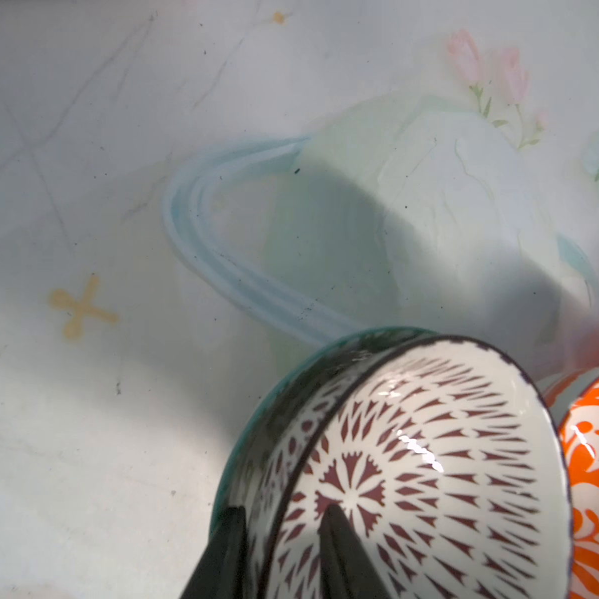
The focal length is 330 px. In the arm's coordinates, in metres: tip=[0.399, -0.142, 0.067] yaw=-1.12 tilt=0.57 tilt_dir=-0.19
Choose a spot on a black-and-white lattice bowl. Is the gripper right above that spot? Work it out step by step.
Black-and-white lattice bowl: at (411, 466)
Where the gripper would land: (236, 439)
Gap right in the image ≈ 0.069 m
Gap up in the image ≈ -0.010 m
Image right, in the arm's axes = (cos(yaw), sin(yaw)) = (cos(-1.12), sin(-1.12)) = (0.436, -0.900)
Image up, in the arm's axes = (-sin(yaw), cos(yaw)) = (0.900, 0.436)
Move = gap right × image right + gap up × image up = 0.069 × (0.436, -0.900) + (-0.010) × (0.900, 0.436) = (0.021, -0.066) m
Target = tip + move = (0.399, -0.142) + (0.021, -0.066) = (0.420, -0.208) m
Length of the move = √(0.021² + (-0.066)²) = 0.069 m
Lined up (within 0.02 m)? 0.069 ≥ 0.02, so no
